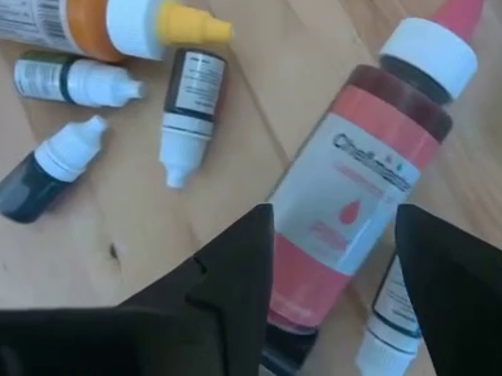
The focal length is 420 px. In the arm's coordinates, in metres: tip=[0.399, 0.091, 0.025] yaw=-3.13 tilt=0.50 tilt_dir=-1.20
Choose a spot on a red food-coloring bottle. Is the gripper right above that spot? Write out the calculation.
Red food-coloring bottle: pixel (352, 191)
Going straight down, the gripper lands at: (337, 217)
Error right in the picture ≈ 0.004 m
Error up in the picture ≈ 0.007 m
Picture right, in the arm's axes = (cos(yaw), sin(yaw)) = (cos(-3.13), sin(-3.13)) = (-1.000, -0.012)
Picture up, in the arm's axes = (-sin(yaw), cos(yaw)) = (0.012, -1.000)
Move = error right * picture right + error up * picture up = 0.004 * (-1.000, -0.012) + 0.007 * (0.012, -1.000) = (-0.004, -0.007) m
New position = tip + move = (0.399, 0.091) + (-0.004, -0.007) = (0.395, 0.084) m
Length of the move = sqrt((-0.004)^2 + (-0.007)^2) = 0.008 m
Lined up (within 0.02 m)? 0.008 < 0.02, so yes
